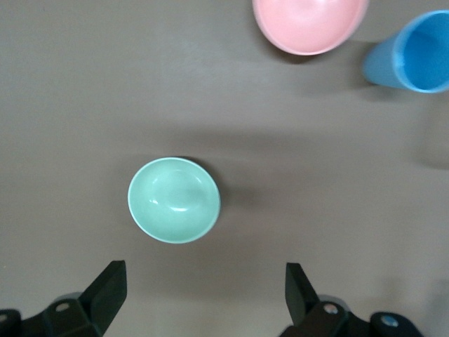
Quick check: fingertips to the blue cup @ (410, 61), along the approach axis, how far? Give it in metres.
0.229
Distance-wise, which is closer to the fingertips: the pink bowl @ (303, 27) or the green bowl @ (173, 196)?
green bowl
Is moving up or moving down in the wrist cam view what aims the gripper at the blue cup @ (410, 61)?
up
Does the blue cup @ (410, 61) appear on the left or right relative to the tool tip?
right
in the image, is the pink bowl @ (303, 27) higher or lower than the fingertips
higher
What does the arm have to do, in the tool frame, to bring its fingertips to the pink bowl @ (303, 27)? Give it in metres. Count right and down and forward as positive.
(0.119, -0.229, 0.234)
